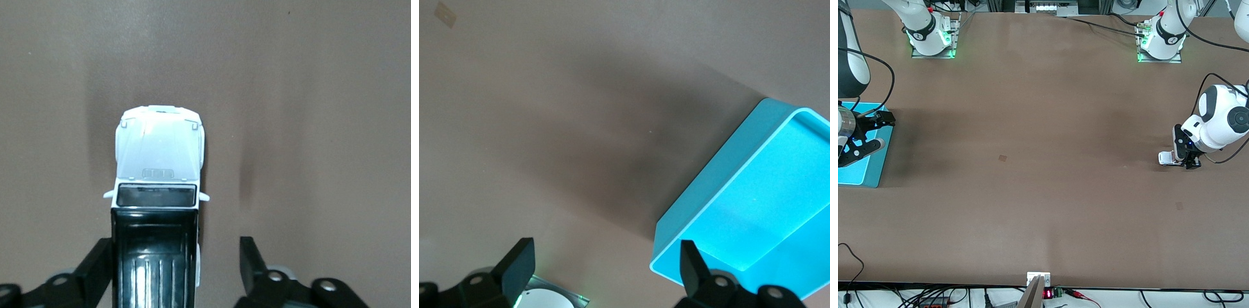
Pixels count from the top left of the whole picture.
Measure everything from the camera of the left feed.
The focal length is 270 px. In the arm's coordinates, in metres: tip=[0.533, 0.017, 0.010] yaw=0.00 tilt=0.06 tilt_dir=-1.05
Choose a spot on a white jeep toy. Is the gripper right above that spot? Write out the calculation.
White jeep toy: at (156, 178)
Spot straight below the gripper: (177, 247)
Error right in the picture ≈ -0.009 m
Error up in the picture ≈ 0.047 m
Picture right, in the arm's axes = (cos(yaw), sin(yaw)) = (cos(0.00), sin(0.00)) = (1.000, 0.000)
Picture up, in the arm's axes = (-sin(yaw), cos(yaw)) = (0.000, 1.000)
Move = error right × picture right + error up × picture up = -0.009 × (1.000, 0.000) + 0.047 × (0.000, 1.000) = (-0.009, 0.047) m
Target = tip + move = (0.533, 0.017) + (-0.009, 0.047) = (0.524, 0.064) m
Length of the move = √((-0.009)² + 0.047²) = 0.048 m
Lined up (within 0.02 m)? 0.048 ≥ 0.02, so no
